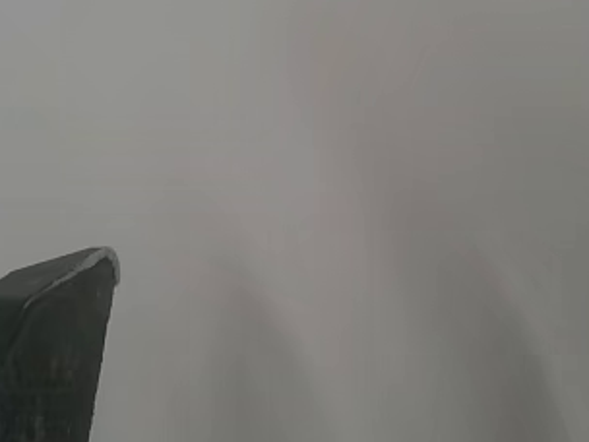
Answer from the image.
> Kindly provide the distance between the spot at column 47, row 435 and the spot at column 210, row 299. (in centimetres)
7 centimeters.
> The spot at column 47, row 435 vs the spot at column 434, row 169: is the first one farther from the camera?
Nope.
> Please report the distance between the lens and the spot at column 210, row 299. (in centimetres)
15 centimeters.
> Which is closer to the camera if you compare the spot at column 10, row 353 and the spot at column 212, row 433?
The spot at column 10, row 353.
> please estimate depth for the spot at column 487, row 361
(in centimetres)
13 centimeters.
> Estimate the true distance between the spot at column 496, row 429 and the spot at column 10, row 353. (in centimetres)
9 centimeters.
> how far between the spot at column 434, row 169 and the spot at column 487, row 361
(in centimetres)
4 centimeters.
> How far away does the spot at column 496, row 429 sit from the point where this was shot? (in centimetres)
13 centimeters.
